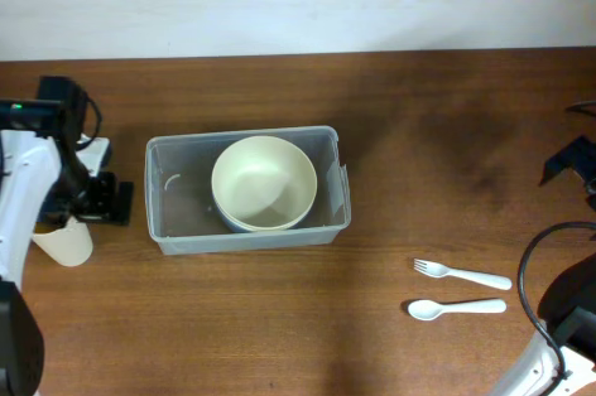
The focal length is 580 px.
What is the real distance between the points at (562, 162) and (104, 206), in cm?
61.7
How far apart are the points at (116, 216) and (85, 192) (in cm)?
5.8
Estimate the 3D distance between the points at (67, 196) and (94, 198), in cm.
5.1
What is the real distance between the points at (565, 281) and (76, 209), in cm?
56.5
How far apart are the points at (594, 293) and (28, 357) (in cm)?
51.9
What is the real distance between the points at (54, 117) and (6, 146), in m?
0.06
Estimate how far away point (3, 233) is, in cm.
49.9
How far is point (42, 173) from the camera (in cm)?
57.0
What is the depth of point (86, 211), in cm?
74.9
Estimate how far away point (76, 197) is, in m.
0.72
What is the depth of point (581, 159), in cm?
75.0
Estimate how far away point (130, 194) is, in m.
0.78
